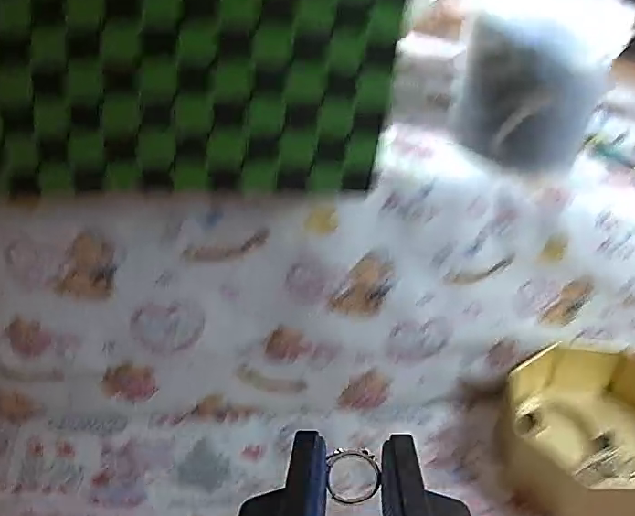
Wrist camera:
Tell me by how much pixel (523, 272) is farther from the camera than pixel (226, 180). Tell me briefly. I'd say 8.0 cm.
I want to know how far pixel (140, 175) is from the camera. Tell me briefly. About 20.0 cm from the camera.
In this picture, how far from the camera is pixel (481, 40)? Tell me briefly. Looks like 26.3 cm.
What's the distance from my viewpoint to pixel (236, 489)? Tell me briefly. About 25.3 cm from the camera.
